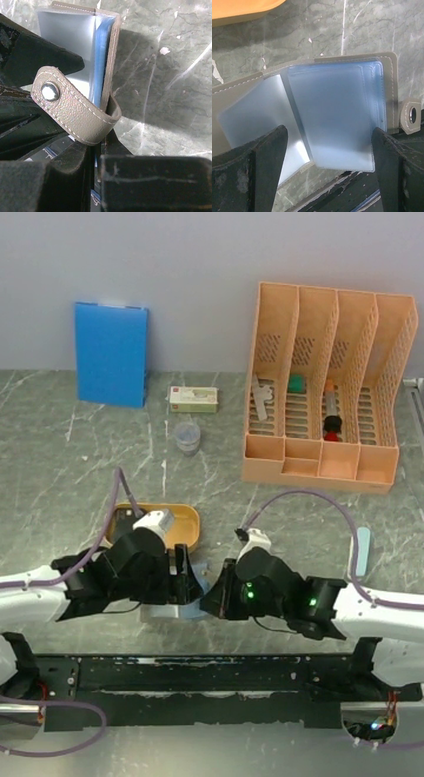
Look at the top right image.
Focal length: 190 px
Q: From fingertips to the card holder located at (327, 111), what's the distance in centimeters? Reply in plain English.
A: The card holder located at (327, 111) lies roughly 1.5 cm from the fingertips.
